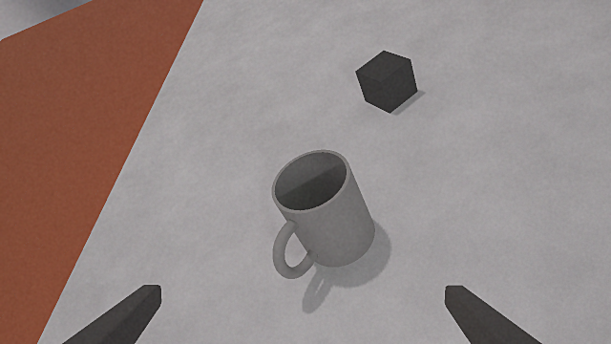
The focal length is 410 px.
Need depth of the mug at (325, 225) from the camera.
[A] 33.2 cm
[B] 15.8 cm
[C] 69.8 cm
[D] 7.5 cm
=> A
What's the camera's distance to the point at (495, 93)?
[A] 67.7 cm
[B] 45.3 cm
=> B
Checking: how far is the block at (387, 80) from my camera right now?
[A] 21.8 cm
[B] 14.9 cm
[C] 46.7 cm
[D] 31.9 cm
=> C
